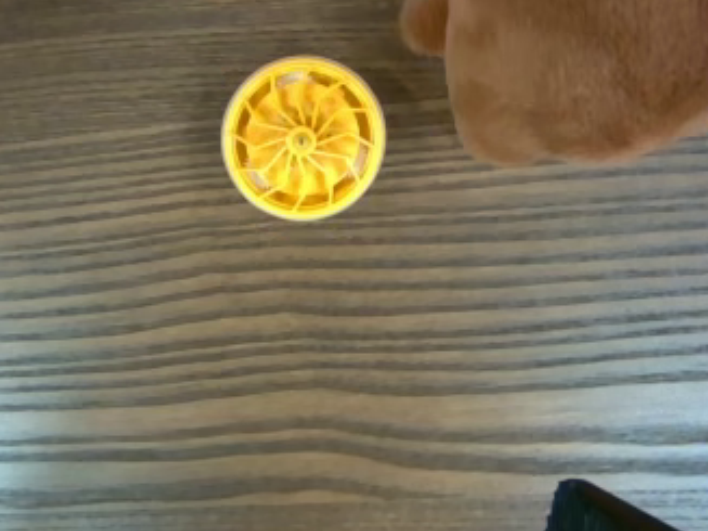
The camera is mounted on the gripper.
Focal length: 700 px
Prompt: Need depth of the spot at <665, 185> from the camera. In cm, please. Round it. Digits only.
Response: 26

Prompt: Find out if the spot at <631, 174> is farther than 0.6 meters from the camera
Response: No.

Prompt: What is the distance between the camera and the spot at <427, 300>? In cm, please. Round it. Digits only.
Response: 26

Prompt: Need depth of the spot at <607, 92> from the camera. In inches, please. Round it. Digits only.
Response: 7

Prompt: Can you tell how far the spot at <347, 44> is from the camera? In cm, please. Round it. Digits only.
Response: 24

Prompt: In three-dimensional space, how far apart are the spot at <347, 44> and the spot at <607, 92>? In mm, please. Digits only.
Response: 90

